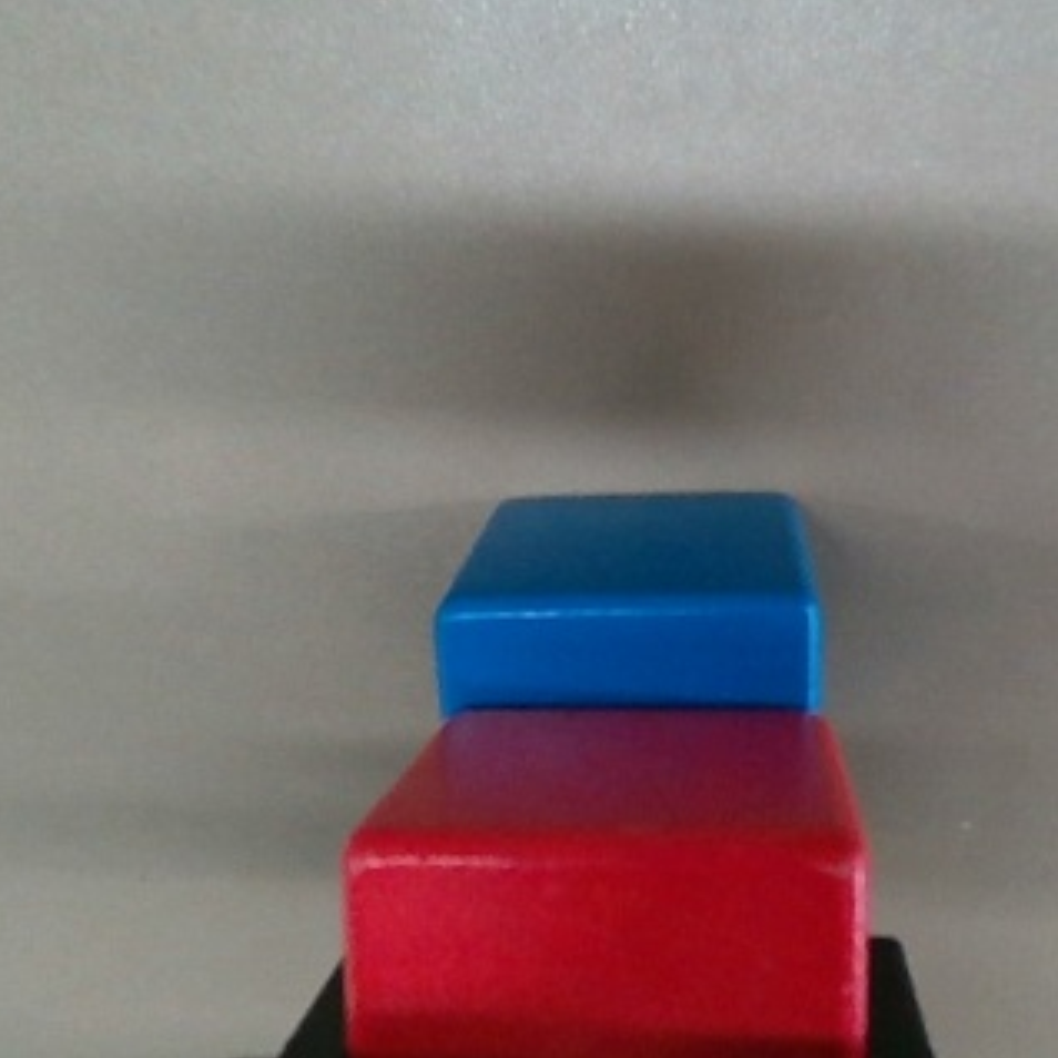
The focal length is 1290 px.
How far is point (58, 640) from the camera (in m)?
0.214
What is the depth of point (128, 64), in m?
0.188
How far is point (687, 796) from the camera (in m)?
0.133
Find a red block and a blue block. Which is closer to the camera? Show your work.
Red block: at (607, 1013), depth ~ 12.2 cm
Blue block: at (633, 603), depth ~ 16.5 cm
Depths: 12.2 < 16.5
Answer: red block
